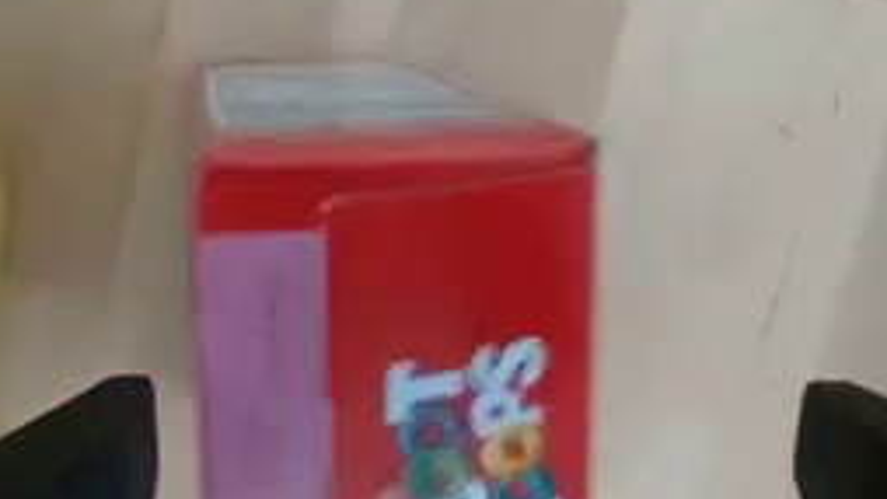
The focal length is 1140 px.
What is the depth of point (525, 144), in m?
0.117
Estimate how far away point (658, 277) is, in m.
0.253
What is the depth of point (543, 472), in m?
0.123
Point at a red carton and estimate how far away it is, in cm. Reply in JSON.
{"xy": [392, 204], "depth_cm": 11.4}
